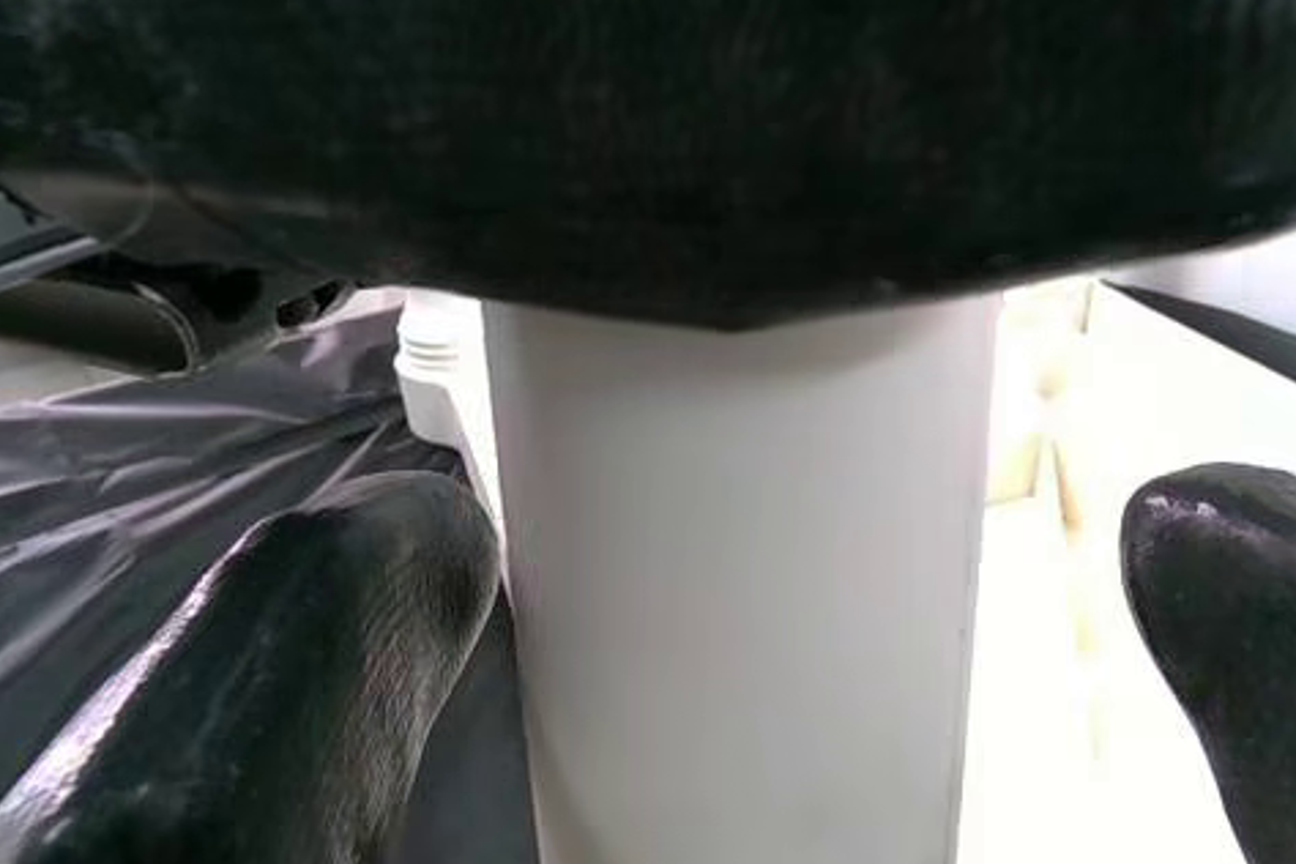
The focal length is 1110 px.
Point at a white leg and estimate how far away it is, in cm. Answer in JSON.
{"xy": [745, 512], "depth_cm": 7.7}
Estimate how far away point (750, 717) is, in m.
0.084
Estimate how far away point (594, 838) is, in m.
0.094
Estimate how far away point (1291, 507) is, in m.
0.084
